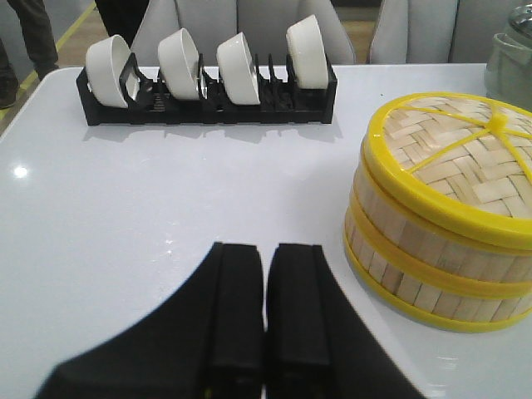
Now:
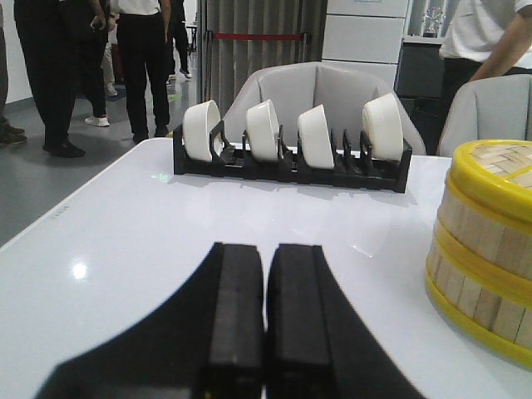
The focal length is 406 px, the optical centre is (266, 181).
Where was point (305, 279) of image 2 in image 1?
on the gripper
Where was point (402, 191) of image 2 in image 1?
[329, 122]
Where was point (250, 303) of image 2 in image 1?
on the gripper
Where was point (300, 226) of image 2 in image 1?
[228, 183]
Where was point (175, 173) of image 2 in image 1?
[89, 124]
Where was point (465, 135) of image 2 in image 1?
[396, 33]
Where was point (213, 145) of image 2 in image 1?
[125, 89]
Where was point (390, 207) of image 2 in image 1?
[316, 144]
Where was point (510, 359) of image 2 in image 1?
[410, 316]
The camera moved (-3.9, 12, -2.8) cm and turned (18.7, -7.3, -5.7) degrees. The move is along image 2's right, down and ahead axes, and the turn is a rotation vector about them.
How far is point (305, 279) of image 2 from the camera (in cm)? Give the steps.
In image 1: it moves with the camera, so can't triangulate
Depth by eye ≈ 9.7 cm
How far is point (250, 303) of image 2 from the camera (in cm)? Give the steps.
In image 1: it moves with the camera, so can't triangulate
Depth by eye ≈ 8.7 cm
